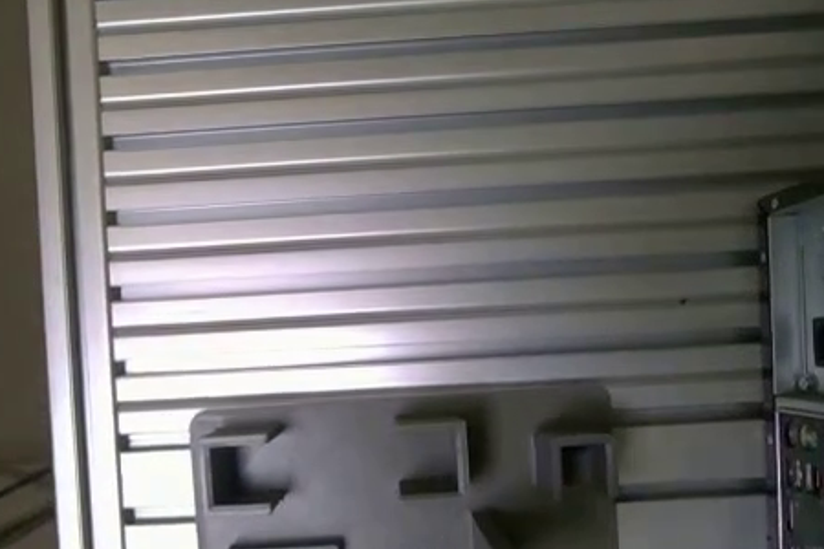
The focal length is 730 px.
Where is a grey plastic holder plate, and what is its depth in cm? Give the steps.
Pixel: (491, 482)
Edge pixels: (201, 535), (614, 517)
Apparent size = √((614 - 201)² + (535 - 517)²) = 413 px
Actual size ≈ 21.4 cm
Distance from the camera = focal length × actual size / apparent size = 730 × 21.4 / 413 = 37.8 cm
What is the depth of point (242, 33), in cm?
37.7
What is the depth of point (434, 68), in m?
0.373
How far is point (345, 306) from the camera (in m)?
0.379
